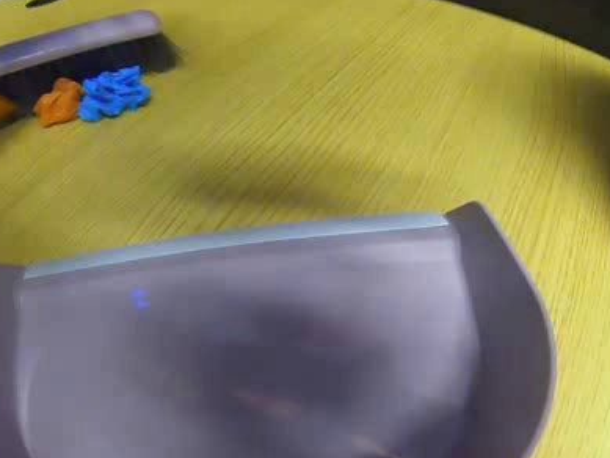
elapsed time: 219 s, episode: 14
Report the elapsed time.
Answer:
219 s
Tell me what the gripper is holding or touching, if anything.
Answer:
No gripper fingers are visible in the photo, so I can't tell whether it is holding or touching anything.
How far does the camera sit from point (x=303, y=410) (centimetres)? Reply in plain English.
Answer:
Roughly 15.9 cm.
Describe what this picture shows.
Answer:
A greyish-purple dustpan is in the foreground on a yellow wood-grain table, with a dark-bristled brush and crumpled orange and blue pieces at the upper left.
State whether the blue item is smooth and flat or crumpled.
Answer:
The blue item is crumpled.
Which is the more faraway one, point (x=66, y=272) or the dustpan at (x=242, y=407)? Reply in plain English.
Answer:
Point (x=66, y=272) is further away.
